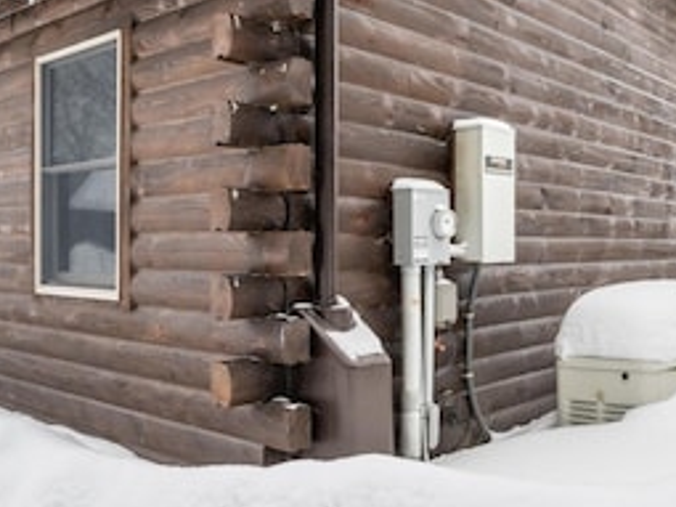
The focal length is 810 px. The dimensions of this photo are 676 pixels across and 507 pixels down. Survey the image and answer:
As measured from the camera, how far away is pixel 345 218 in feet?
14.1

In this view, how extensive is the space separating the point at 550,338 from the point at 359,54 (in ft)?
9.29

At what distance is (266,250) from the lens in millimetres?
3853

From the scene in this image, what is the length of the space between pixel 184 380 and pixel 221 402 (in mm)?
546

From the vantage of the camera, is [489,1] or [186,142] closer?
[186,142]

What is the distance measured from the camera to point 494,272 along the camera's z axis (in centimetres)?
543

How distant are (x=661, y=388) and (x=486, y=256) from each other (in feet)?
4.32

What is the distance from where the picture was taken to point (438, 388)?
489 centimetres

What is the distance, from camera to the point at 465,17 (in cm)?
523

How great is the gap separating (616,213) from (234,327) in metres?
4.38

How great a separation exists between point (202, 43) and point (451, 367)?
2415 millimetres

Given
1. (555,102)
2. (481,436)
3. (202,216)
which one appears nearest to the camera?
(202,216)

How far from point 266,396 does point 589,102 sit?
4225 millimetres

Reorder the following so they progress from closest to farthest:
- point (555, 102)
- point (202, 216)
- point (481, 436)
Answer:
point (202, 216), point (481, 436), point (555, 102)

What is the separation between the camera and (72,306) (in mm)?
5026

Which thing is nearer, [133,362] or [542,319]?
[133,362]

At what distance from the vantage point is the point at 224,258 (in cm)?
396

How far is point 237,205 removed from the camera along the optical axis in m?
3.82

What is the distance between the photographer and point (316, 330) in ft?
12.6

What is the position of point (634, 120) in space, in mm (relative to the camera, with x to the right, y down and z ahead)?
(2791, -1239, 7554)

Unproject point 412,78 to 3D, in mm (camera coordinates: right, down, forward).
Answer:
(438, -1022, 4733)

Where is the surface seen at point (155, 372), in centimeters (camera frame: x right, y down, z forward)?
(-99, 65, 444)

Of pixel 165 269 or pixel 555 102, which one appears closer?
pixel 165 269
